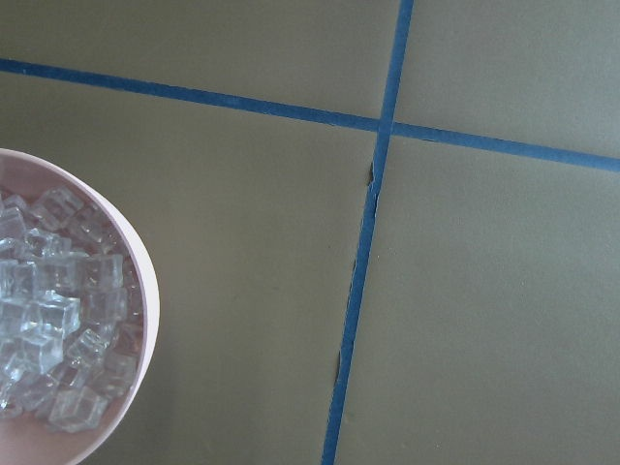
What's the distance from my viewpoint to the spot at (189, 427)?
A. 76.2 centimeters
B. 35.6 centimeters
B. 35.6 centimeters
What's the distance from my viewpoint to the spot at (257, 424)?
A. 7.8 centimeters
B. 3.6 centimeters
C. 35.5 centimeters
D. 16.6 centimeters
C. 35.5 centimeters
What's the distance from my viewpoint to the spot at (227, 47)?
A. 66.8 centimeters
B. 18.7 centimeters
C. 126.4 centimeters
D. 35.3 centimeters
D. 35.3 centimeters
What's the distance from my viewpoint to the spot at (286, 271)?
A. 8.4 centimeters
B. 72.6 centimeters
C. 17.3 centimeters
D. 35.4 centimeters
D. 35.4 centimeters
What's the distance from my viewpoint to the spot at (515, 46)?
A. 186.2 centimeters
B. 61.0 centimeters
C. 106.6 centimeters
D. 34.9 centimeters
D. 34.9 centimeters
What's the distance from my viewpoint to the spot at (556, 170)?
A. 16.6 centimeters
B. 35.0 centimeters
B. 35.0 centimeters
